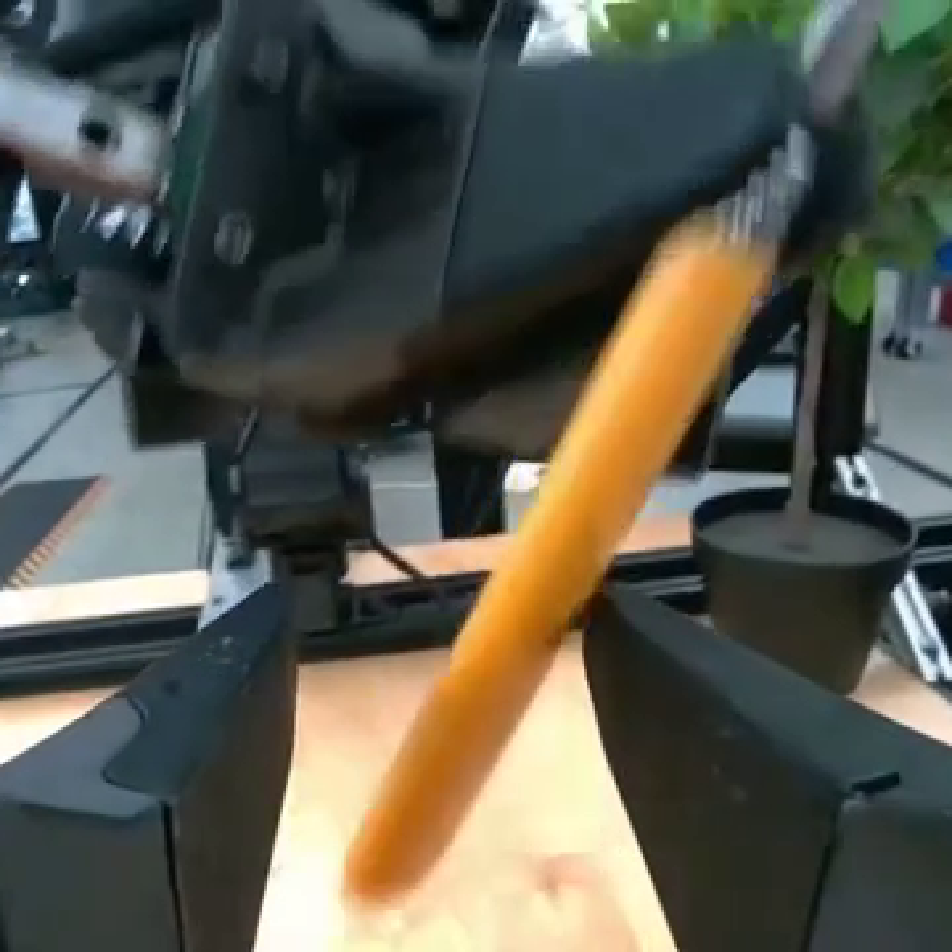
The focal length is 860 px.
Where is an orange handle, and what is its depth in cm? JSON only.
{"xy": [662, 358], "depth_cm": 8.5}
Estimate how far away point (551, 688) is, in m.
0.547
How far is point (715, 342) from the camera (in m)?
0.084
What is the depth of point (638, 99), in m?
0.089
